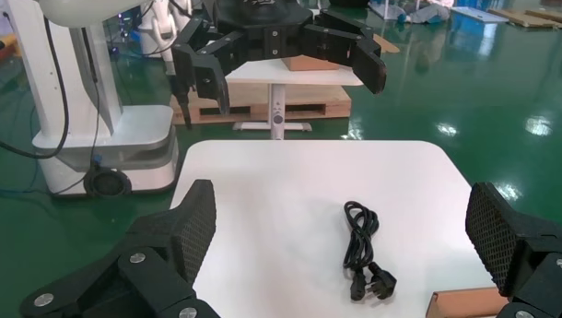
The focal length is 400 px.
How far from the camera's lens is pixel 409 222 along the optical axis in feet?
2.133

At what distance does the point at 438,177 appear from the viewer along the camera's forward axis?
0.748 metres

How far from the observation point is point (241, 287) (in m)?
0.568

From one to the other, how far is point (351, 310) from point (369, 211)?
7.27 inches

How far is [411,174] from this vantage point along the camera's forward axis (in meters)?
0.762

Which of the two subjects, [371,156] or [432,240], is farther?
[371,156]

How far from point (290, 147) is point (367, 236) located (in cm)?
32.6

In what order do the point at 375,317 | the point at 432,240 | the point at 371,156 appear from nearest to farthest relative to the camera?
the point at 375,317
the point at 432,240
the point at 371,156

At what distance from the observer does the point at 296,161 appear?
830mm

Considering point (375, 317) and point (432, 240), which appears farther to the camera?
point (432, 240)

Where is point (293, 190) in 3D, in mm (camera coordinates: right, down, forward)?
(25, 59, 750)

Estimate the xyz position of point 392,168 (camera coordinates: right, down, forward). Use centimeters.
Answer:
(22.3, 1.8, 78.2)

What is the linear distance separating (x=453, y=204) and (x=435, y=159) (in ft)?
0.465

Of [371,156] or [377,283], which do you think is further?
[371,156]

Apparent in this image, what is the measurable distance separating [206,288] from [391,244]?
282 mm

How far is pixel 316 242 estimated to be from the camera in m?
0.631

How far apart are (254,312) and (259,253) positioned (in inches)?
4.10

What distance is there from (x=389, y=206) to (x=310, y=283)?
0.700ft

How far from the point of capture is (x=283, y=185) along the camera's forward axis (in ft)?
2.505

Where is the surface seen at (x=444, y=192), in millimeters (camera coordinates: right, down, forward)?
(299, 61, 707)

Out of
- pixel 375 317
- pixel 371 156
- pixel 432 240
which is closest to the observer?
pixel 375 317

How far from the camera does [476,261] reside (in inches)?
22.28

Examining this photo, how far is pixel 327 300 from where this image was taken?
0.538 metres
